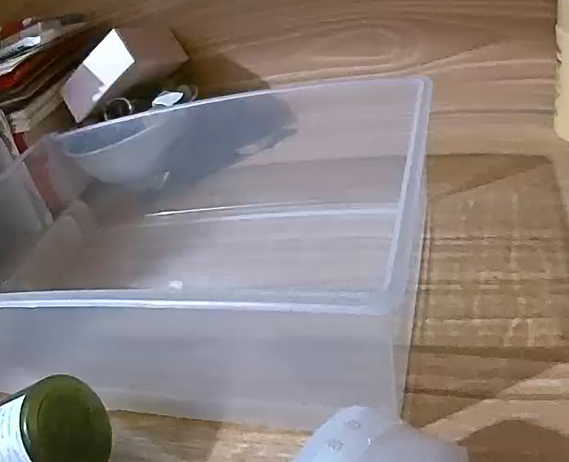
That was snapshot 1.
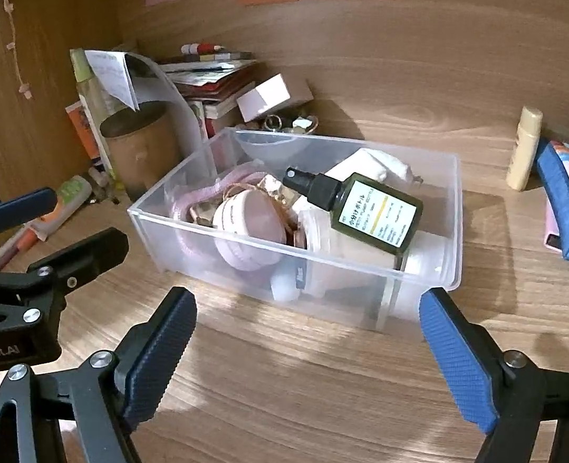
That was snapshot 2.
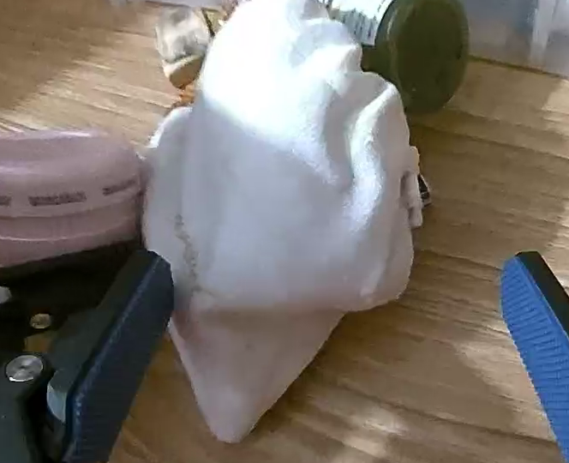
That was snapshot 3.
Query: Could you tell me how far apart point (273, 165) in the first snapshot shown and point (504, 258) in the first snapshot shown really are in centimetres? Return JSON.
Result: {"estimate_cm": 14.0}
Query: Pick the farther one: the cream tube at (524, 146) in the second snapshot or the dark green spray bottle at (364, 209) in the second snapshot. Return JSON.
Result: {"estimate": "cream tube"}
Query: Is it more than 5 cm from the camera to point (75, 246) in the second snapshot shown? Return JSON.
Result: {"estimate": true}
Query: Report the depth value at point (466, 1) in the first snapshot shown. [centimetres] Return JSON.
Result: {"estimate_cm": 31.8}
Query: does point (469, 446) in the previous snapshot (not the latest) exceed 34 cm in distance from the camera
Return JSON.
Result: {"estimate": false}
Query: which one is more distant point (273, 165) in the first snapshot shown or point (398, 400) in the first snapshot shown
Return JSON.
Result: {"estimate": "point (273, 165) in the first snapshot shown"}
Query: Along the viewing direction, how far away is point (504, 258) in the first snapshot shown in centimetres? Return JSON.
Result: {"estimate_cm": 23.0}
